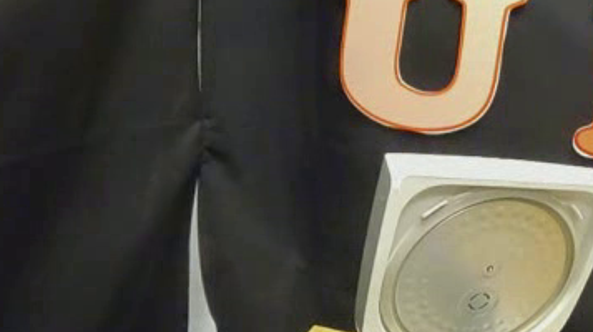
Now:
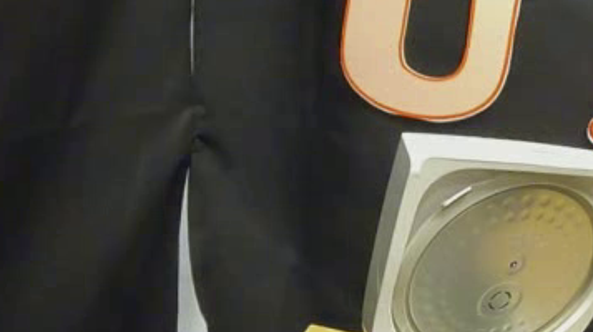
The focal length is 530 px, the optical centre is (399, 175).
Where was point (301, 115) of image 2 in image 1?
[304, 127]
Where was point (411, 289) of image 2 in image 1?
[396, 292]
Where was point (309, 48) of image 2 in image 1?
[311, 65]
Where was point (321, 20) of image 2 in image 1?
[321, 38]
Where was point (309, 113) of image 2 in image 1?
[312, 125]
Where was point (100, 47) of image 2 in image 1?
[112, 66]
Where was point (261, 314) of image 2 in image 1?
[268, 316]
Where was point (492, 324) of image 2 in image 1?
[473, 323]
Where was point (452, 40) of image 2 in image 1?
[444, 56]
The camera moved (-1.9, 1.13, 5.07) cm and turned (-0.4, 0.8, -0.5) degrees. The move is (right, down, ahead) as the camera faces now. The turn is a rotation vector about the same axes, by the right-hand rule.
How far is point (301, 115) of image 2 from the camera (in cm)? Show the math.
Match in image 1: (304, 127)
Lens distortion: too large to triangulate
Depth by eye ≈ 93.1 cm
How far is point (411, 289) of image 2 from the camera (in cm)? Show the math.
Match in image 1: (396, 292)
Lens distortion: too large to triangulate
Depth by eye ≈ 40.4 cm
